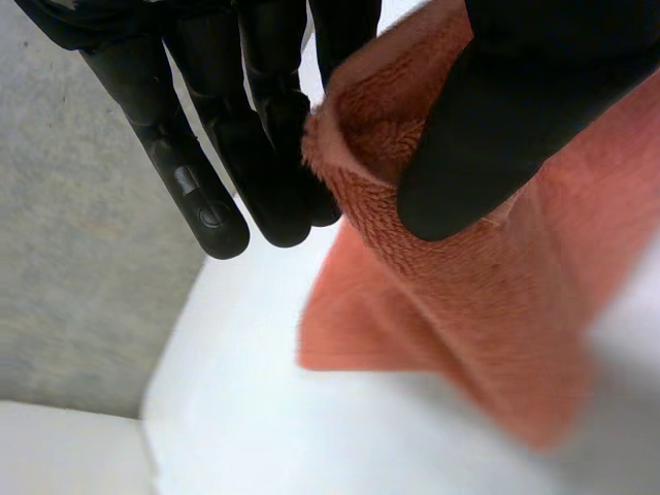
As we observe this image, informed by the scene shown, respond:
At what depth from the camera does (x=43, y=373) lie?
55.8 cm

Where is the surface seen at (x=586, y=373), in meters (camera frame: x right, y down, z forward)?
(0.120, 0.058, 0.189)

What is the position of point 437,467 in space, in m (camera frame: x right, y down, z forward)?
(0.060, 0.122, 0.226)

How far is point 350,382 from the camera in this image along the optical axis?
303 millimetres

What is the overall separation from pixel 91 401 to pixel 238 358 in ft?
1.038

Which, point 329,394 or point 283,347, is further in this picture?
point 283,347

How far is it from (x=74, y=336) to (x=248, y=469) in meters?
0.370

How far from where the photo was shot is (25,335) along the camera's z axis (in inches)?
21.20

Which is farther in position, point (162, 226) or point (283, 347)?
point (162, 226)

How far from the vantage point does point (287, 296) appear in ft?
1.357

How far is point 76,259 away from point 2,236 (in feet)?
0.281

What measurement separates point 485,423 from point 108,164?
563 mm

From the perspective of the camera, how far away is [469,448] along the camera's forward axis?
0.713 ft

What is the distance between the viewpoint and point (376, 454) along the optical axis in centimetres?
26.0

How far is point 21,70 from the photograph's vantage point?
49.2 centimetres

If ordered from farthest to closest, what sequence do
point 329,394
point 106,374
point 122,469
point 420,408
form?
point 106,374 → point 122,469 → point 329,394 → point 420,408

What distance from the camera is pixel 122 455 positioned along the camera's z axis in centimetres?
51.5

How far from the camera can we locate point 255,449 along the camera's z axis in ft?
1.172

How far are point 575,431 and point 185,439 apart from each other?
42.5cm

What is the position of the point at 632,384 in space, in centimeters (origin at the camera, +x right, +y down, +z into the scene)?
(13.2, 5.8, 17.6)

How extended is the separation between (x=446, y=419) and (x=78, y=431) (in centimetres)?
51.4

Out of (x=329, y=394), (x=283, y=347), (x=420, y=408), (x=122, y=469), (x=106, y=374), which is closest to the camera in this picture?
(x=420, y=408)
